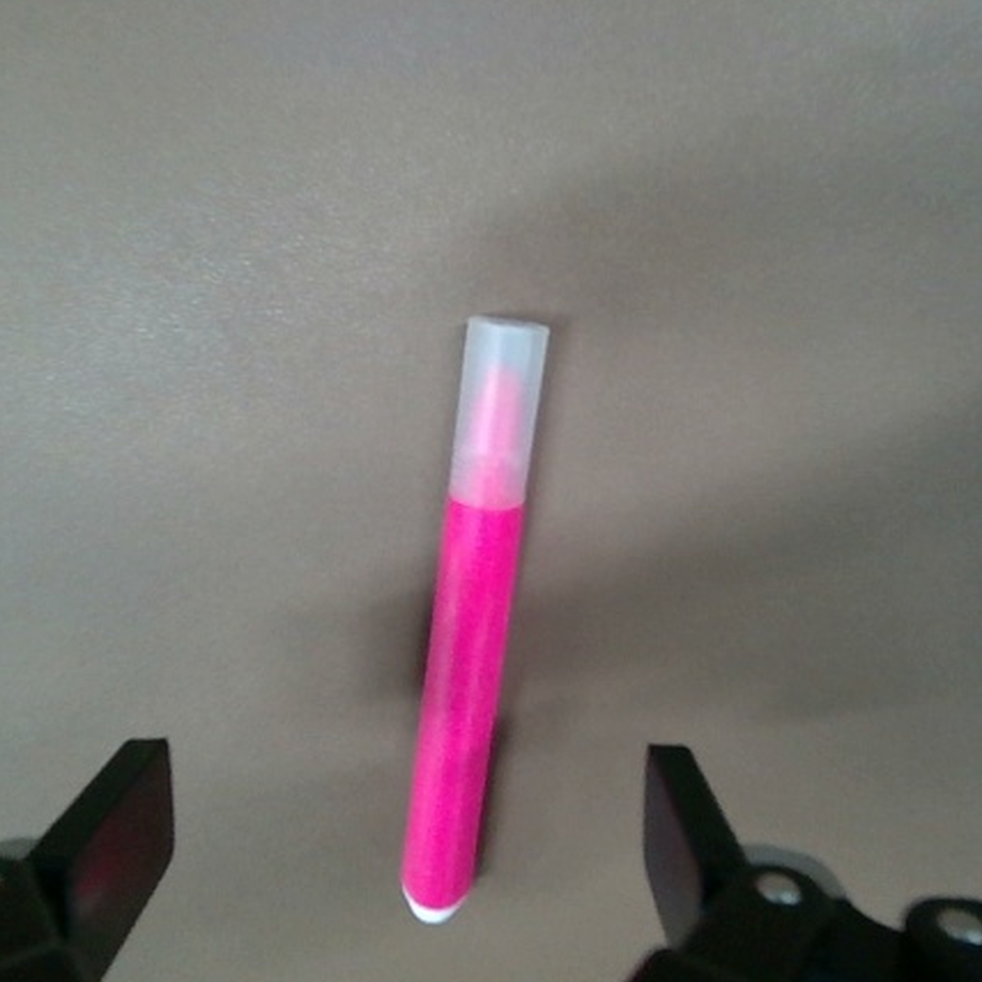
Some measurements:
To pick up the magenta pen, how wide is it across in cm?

1.5 centimeters.

